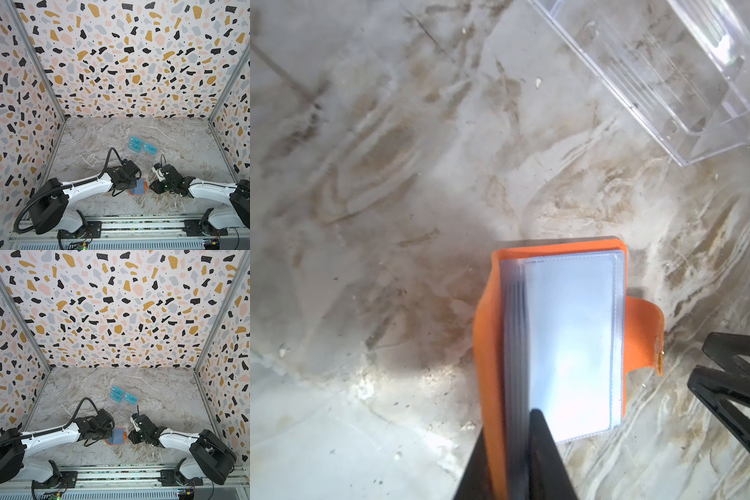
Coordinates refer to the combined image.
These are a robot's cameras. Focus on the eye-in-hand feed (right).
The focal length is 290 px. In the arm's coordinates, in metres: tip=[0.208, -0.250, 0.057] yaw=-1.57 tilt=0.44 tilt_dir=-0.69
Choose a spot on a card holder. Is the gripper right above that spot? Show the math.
Card holder: pixel (571, 343)
Going straight down, the gripper lands at: (512, 433)
Offset right in the image ~ 0.045 m
Offset up in the image ~ 0.008 m
Image right, in the arm's axes = (cos(yaw), sin(yaw)) = (cos(-1.57), sin(-1.57)) = (0.001, -1.000)
Image up, in the arm's axes = (-sin(yaw), cos(yaw)) = (1.000, 0.001)
Move = offset right * image right + offset up * image up = 0.045 * (0.001, -1.000) + 0.008 * (1.000, 0.001) = (0.008, -0.045) m
Target = tip + move = (0.208, -0.250) + (0.008, -0.045) = (0.216, -0.295) m
Length of the move = sqrt(0.008**2 + (-0.045)**2) = 0.046 m
Lined up (within 0.02 m)? 0.046 >= 0.02, so no
